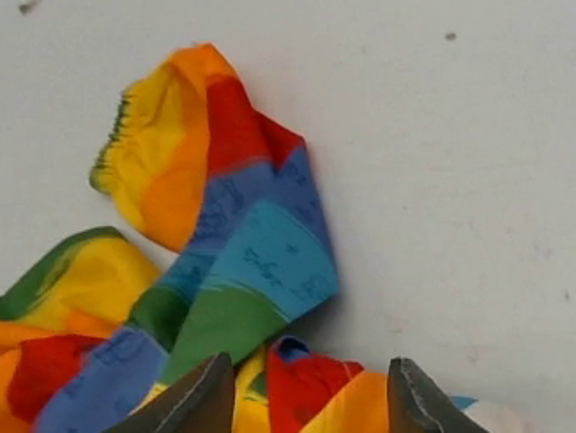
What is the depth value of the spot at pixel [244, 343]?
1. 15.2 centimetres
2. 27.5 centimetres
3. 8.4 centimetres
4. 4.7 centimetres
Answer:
2
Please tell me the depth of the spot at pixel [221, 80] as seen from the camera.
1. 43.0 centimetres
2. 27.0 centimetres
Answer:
1
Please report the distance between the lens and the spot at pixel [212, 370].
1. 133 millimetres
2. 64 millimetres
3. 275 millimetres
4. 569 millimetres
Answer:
1
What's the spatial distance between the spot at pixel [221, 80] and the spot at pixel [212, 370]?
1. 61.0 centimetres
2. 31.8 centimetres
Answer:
2
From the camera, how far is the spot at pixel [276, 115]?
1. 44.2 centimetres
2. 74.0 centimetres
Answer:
1
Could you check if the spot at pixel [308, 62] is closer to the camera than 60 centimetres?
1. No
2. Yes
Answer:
2
